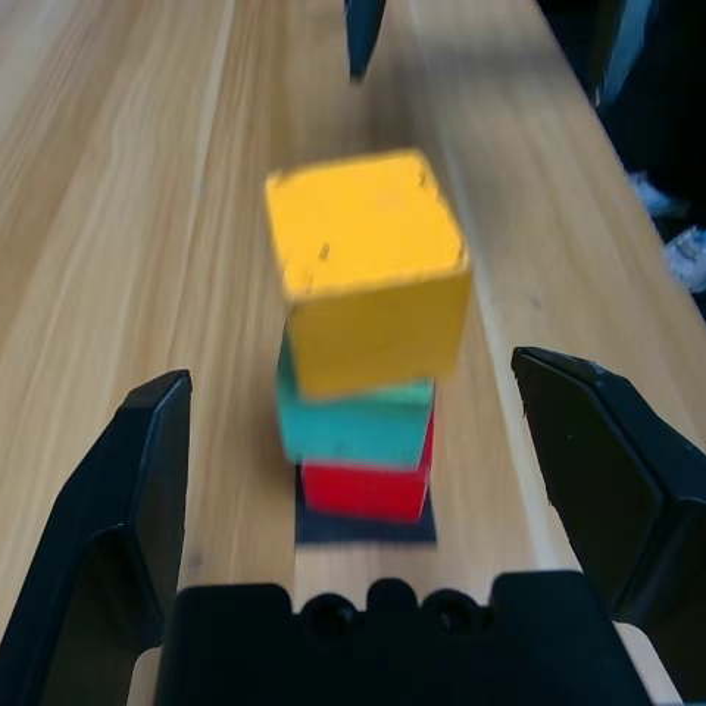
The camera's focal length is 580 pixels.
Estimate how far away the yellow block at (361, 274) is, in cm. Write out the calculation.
True size ≈ 3.8 cm
Endpoints: (285, 287), (468, 257)
Size in the image = √((468 - 285)² + (287 - 257)²) = 185 px
Depth = focal length × true size / size in the image = 580 × 3.8 / 185 = 11.9 cm
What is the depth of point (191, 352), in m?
0.252
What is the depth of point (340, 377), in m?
0.139
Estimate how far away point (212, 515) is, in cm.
20.8
